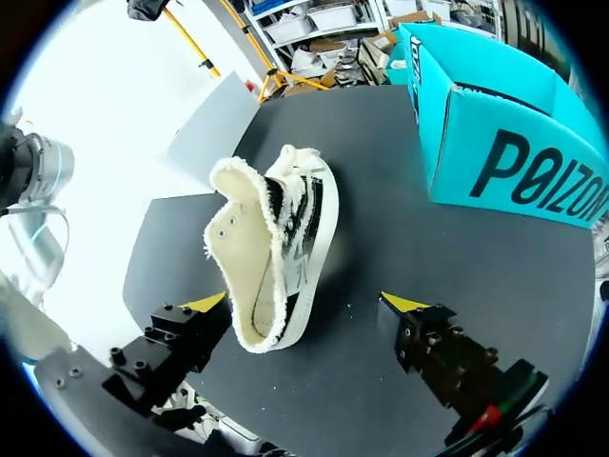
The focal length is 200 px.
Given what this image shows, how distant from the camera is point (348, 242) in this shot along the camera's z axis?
23.5cm

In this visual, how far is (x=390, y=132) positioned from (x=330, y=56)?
1.94 metres

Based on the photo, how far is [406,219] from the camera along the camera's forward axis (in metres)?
0.22

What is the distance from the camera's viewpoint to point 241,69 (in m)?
1.52

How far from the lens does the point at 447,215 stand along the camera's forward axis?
0.647 ft

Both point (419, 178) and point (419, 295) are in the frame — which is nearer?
point (419, 295)

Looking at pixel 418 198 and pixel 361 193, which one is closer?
pixel 418 198

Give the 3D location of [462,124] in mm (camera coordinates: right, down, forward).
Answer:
(122, -80, 104)

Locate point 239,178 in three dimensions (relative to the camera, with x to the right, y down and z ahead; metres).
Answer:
(-0.058, -0.042, 0.164)

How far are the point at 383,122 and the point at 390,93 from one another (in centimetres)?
10.4

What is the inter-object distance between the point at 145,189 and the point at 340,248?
1.967ft

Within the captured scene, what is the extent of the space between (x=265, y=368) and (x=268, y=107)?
1.825ft

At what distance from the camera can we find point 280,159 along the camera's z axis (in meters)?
0.22

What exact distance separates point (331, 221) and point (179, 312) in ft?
0.64

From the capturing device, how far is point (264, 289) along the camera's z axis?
22.0 cm

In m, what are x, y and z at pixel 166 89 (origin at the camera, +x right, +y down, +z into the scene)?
(-1.121, -1.115, 1.031)

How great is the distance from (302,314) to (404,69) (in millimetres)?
1253

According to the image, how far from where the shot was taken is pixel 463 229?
0.18 metres

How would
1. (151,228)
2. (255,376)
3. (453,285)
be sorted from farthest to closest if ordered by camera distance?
(151,228)
(255,376)
(453,285)

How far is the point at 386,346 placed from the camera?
0.17 m

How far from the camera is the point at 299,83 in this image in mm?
1764

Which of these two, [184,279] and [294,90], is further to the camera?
[294,90]

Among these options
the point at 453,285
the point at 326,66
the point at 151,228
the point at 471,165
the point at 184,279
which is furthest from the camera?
the point at 326,66
